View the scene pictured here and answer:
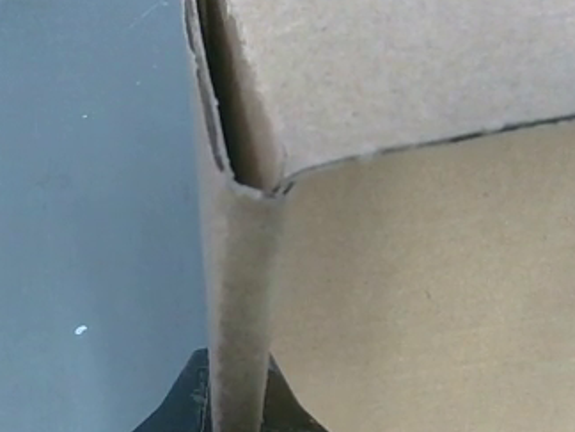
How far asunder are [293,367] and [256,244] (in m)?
0.107

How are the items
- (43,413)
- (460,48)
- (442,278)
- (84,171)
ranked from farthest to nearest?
(84,171)
(43,413)
(442,278)
(460,48)

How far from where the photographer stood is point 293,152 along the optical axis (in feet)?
0.206

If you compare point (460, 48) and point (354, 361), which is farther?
point (354, 361)

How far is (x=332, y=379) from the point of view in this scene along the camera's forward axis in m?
0.171

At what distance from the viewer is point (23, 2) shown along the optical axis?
264mm

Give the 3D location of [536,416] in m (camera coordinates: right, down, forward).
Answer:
(0.069, 0.056, 0.194)

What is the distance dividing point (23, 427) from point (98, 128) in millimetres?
108

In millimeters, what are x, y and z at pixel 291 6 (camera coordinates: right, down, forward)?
(0, -22, 77)

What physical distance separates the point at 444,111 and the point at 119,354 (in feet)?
0.606

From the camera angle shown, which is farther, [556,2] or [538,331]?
[538,331]

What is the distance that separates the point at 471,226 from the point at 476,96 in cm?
8.1

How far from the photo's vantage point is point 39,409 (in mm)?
221

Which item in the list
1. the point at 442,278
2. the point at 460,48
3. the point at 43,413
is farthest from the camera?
the point at 43,413

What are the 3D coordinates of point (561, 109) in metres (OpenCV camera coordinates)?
(0.025, -0.010, 0.068)

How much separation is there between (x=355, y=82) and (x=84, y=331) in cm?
18.4

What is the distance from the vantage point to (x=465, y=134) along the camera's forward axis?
6.5cm

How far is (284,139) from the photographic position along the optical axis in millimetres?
64

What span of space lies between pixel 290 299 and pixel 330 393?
37 millimetres

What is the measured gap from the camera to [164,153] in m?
0.250

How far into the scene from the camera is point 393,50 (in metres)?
0.072

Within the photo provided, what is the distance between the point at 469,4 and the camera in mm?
78
